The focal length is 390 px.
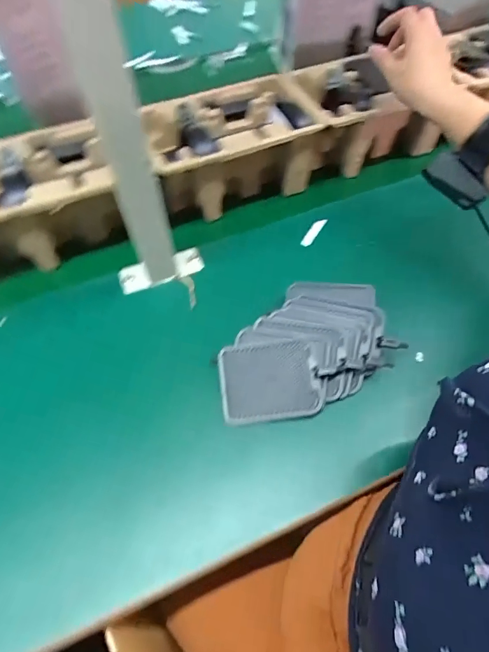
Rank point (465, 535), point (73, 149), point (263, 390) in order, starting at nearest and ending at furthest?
1. point (465, 535)
2. point (263, 390)
3. point (73, 149)

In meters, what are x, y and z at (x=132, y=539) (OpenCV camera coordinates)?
(-0.213, 0.406, 0.743)

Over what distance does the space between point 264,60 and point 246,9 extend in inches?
9.10

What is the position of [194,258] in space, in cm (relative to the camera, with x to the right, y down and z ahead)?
(-6.5, -8.7, 50.9)

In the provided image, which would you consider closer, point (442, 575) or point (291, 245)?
point (442, 575)

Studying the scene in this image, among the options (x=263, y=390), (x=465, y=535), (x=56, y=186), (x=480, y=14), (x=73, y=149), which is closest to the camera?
(x=465, y=535)

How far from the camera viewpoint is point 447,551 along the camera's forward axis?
0.626ft

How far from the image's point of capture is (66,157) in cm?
51.0

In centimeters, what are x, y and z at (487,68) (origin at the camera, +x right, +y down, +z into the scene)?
(35.3, -37.4, 56.8)

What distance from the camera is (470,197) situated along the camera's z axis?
43.7 cm

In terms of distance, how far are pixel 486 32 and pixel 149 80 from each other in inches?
23.66

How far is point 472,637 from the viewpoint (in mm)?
158

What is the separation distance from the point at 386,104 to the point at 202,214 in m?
0.28

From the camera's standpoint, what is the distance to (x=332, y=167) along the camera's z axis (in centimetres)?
59.9

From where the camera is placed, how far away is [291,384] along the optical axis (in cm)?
39.4

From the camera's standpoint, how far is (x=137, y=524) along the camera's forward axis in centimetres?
75.4

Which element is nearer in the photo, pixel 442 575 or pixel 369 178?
pixel 442 575

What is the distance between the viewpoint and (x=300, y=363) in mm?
401

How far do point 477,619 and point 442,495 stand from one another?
51mm

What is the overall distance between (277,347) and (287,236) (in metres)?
0.21

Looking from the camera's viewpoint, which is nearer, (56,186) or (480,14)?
(56,186)

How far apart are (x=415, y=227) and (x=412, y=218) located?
0.042 ft

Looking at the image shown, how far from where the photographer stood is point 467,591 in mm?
172
